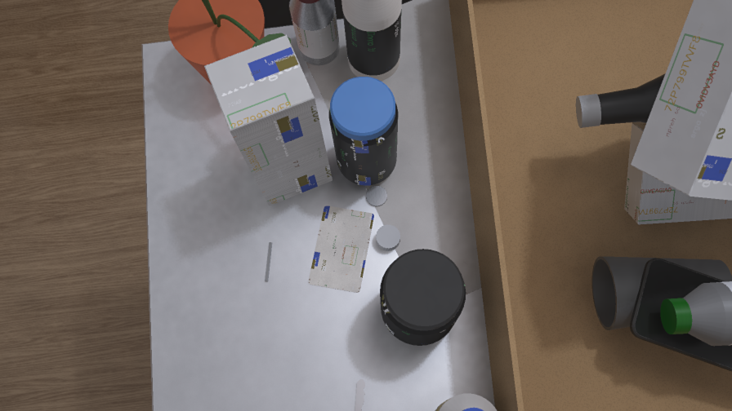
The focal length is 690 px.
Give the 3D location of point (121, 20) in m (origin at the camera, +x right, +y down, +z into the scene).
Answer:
(-0.628, -0.475, 1.781)

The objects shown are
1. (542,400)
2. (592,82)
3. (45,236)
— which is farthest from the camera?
(45,236)

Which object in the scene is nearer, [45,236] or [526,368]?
[526,368]

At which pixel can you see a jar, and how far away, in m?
[421,297], 0.598 m

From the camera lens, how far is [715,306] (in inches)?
22.46

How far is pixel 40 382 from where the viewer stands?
1502mm

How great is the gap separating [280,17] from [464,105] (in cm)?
63.1

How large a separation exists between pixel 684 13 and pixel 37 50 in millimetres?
1551

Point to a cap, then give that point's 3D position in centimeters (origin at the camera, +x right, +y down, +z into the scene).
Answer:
(388, 237), at (2.3, 3.3, 71.0)

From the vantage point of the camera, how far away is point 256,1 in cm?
71.3

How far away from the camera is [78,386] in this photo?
1497 mm

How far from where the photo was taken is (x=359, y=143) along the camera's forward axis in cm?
63.3

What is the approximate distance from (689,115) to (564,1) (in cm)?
35.9

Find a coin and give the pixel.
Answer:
(377, 196)

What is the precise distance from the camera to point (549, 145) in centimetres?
74.5

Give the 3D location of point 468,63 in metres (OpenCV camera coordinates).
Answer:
(0.102, -0.142, 0.689)

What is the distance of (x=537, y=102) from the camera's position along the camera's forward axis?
76.2cm

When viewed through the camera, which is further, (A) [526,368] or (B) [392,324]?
(A) [526,368]

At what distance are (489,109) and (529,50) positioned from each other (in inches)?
3.47

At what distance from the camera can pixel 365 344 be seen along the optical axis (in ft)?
2.26

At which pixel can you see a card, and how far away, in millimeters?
(341,249), 719 millimeters
